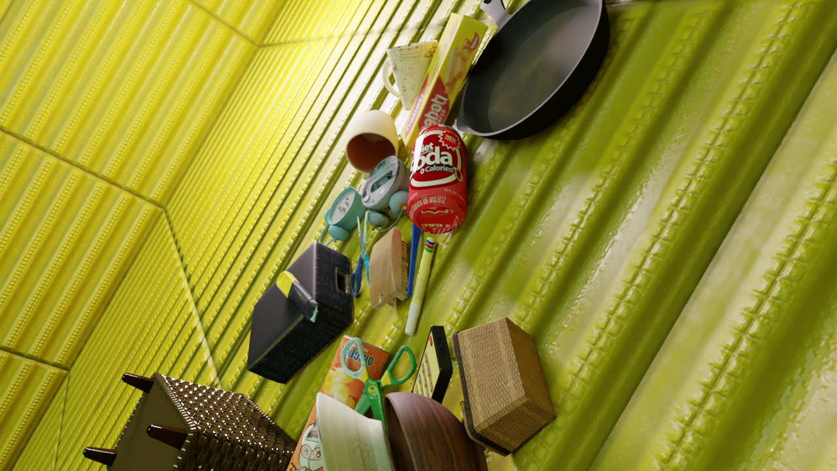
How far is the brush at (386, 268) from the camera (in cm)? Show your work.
Edges: (392, 228), (392, 303)
True size across the view ≈ 10.3 cm
Size in the image = 303 - 228 = 75 px
Focal length ≈ 600 px
Distance = focal length * true size / size in the image = 600 * 10.3 / 75 = 82.4 cm
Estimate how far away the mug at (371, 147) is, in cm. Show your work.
Edges: (368, 111), (368, 175)
True size across the view ≈ 10.8 cm
Size in the image = 175 - 111 = 64 px
Distance = focal length * true size / size in the image = 600 * 10.8 / 64 = 101.2 cm
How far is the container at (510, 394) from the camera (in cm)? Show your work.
Edges: (482, 324), (518, 448)
True size across the view ≈ 11.9 cm
Size in the image = sqrt((518 - 482)^2 + (448 - 324)^2) = 129 px
Distance = focal length * true size / size in the image = 600 * 11.9 / 129 = 55.3 cm
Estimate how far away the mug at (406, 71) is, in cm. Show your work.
Edges: (434, 40), (407, 110)
True size across the view ≈ 12.1 cm
Size in the image = sqrt((434 - 407)^2 + (110 - 40)^2) = 75 px
Distance = focal length * true size / size in the image = 600 * 12.1 / 75 = 96.8 cm
